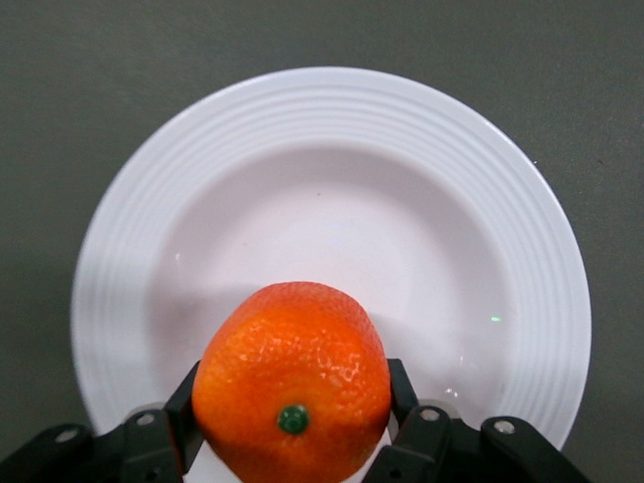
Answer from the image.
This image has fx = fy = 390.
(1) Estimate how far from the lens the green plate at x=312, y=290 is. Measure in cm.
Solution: Green plate not found
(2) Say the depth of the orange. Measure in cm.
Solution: 11.6
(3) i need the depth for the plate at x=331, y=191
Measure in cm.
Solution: 18.2
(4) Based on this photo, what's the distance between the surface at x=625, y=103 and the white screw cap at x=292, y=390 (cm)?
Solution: No white screw cap in this image
